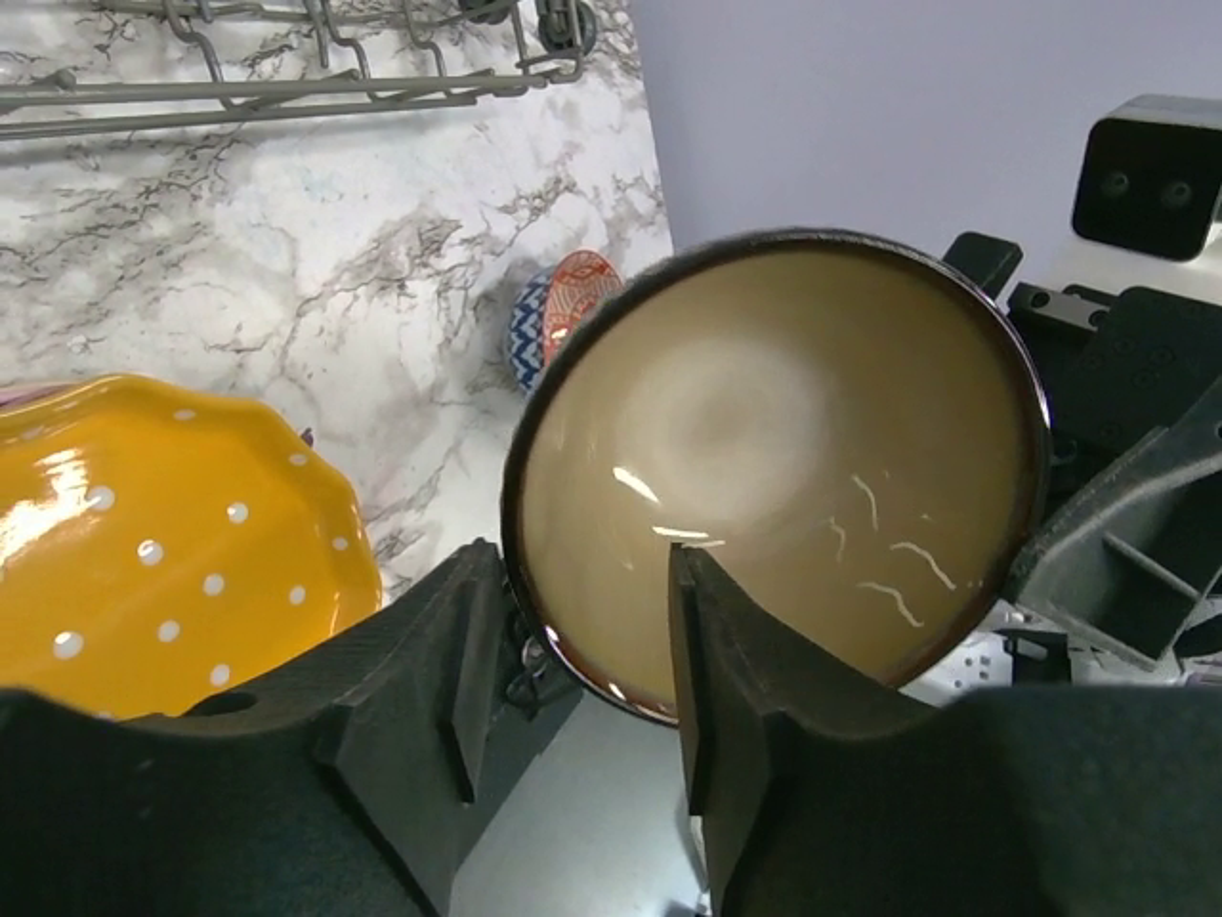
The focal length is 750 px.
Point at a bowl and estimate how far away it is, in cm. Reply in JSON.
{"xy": [808, 405], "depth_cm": 17.1}
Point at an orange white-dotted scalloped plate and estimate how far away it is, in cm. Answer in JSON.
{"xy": [184, 549], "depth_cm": 26.1}
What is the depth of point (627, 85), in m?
0.63
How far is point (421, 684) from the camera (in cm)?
9.4
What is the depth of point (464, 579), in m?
0.12
